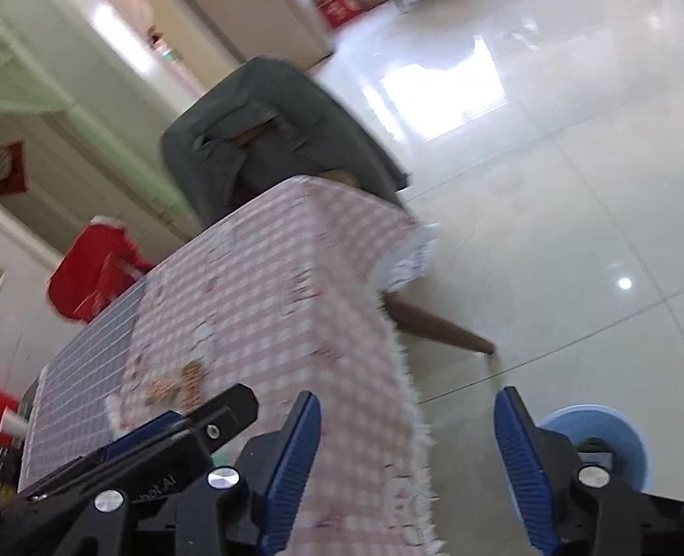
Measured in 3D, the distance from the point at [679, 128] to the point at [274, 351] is 147 cm.
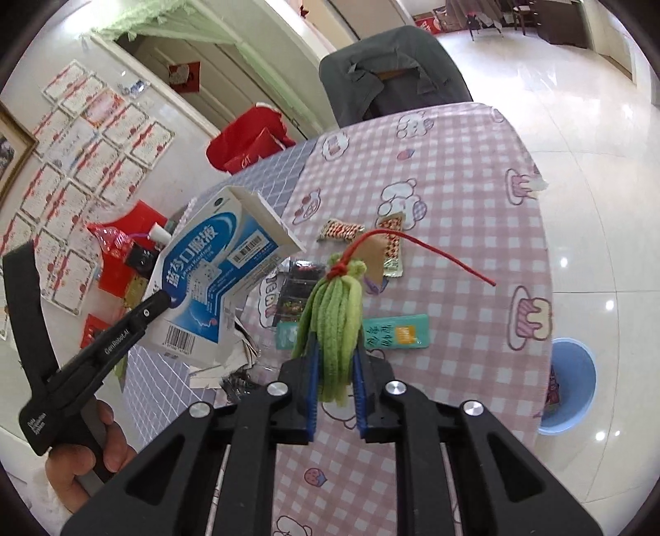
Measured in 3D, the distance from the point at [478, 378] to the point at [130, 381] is 93 cm.
